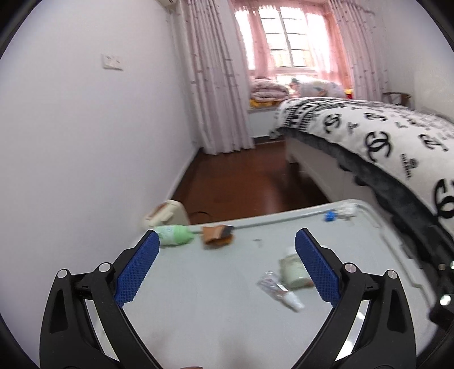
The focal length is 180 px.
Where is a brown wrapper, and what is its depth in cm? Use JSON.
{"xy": [217, 237], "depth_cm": 35.1}
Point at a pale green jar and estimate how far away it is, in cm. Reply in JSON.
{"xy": [292, 271], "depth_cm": 25.1}
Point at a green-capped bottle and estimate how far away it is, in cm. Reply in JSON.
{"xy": [174, 235], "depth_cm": 37.5}
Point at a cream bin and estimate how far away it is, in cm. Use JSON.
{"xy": [167, 217], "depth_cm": 75.5}
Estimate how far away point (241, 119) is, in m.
1.86
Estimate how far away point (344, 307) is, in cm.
4.1
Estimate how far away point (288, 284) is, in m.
0.24
